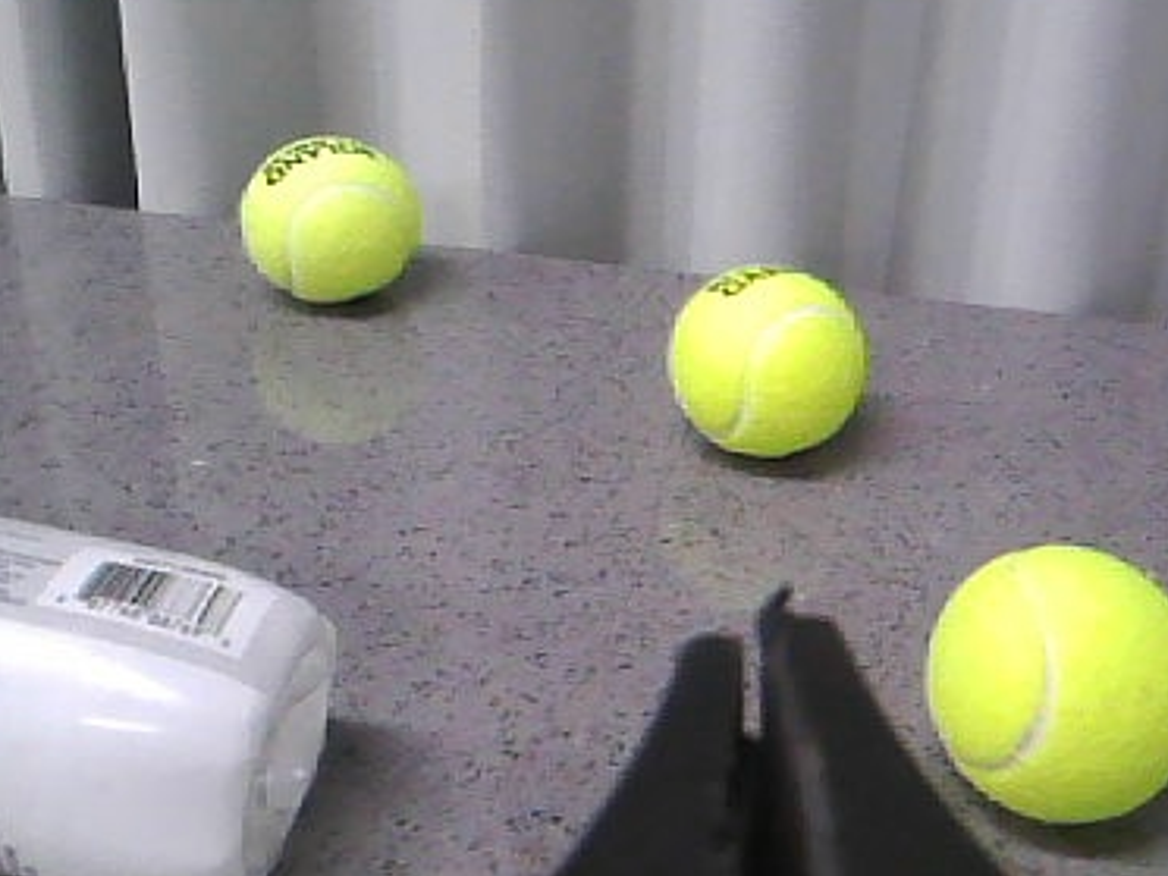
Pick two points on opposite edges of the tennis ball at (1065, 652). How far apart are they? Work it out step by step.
Real size ≈ 6.3 cm
Edge pixels: (1065, 547), (1065, 821)
Apparent size = 821 - 547 = 274 px
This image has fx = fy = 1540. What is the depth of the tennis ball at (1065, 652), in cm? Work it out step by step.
Depth = focal length · real size / apparent size = 1540 · 6.3 / 274 = 35.4 cm
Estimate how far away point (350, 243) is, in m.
0.589
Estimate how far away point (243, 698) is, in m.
0.322
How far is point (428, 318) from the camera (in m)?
0.614
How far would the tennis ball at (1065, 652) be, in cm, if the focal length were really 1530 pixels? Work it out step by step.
Depth = focal length · real size / apparent size = 1530 · 6.3 / 274 = 35.2 cm
